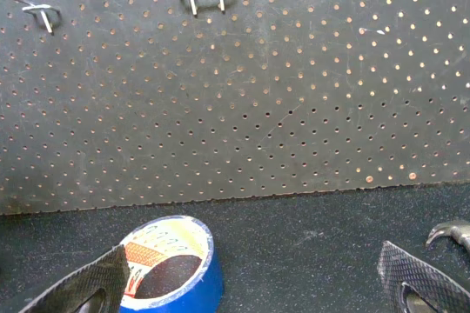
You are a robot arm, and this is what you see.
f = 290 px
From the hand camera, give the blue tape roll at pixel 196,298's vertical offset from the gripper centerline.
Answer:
down: 11.3 cm
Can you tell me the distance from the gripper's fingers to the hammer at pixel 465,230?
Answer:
25.8 cm
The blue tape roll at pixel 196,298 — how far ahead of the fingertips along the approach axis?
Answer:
5.9 cm
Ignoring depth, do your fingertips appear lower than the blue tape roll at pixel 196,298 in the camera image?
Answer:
no
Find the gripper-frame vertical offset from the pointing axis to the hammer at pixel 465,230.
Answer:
down: 10.9 cm
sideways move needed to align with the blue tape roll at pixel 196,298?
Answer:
left: 4.3 cm
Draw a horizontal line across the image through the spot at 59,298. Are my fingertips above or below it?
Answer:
above
